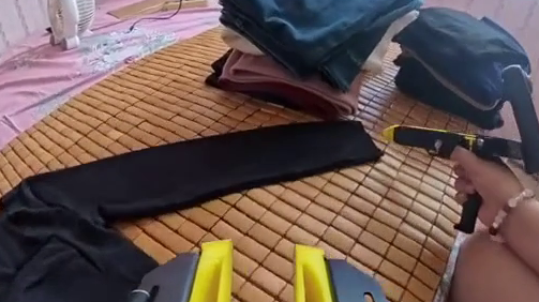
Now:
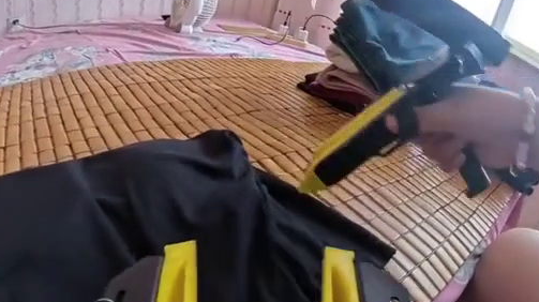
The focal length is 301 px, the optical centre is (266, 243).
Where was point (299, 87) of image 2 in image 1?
[208, 83]
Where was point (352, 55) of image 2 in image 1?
[251, 38]
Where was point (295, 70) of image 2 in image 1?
[200, 52]
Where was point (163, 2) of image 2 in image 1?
[43, 11]
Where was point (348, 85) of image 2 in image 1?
[258, 75]
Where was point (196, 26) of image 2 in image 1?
[82, 32]
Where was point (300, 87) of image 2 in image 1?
[209, 83]
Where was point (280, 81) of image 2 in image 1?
[185, 84]
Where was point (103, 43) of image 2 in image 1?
out of view
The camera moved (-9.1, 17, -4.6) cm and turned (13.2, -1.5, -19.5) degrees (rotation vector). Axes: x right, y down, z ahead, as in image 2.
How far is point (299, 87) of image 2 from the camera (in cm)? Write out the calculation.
In image 1: (208, 83)
Lens distortion: too large to triangulate
Estimated depth ~ 68.1 cm
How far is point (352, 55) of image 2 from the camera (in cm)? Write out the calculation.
In image 1: (251, 38)
Lens distortion: too large to triangulate
Estimated depth ~ 53.2 cm
